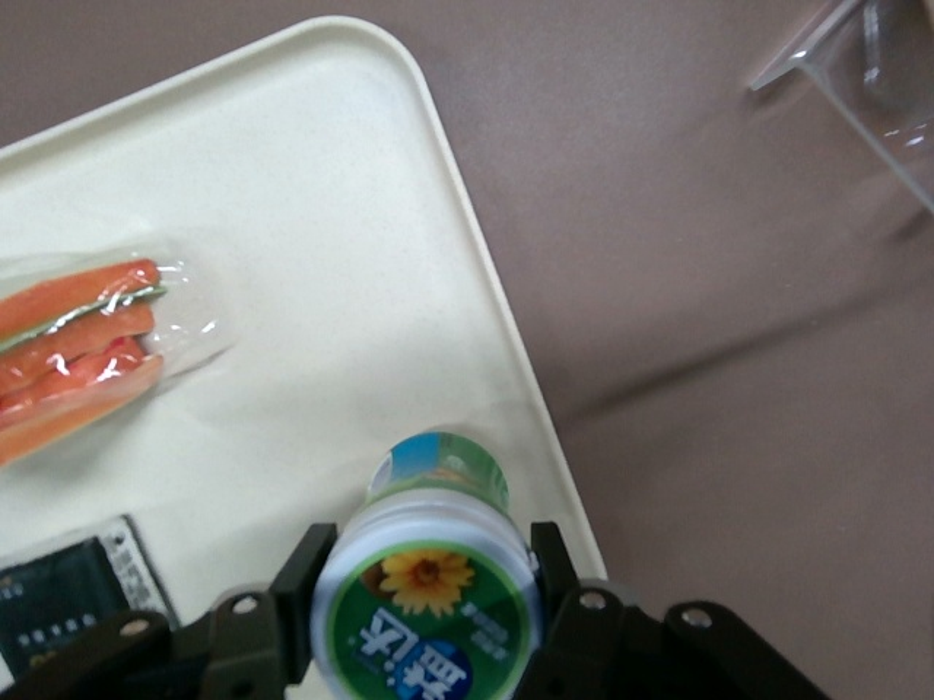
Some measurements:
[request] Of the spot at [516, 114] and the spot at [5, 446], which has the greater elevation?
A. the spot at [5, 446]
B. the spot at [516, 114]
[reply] A
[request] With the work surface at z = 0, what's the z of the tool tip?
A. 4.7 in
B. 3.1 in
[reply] B
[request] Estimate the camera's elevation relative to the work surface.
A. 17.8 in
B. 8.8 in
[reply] B
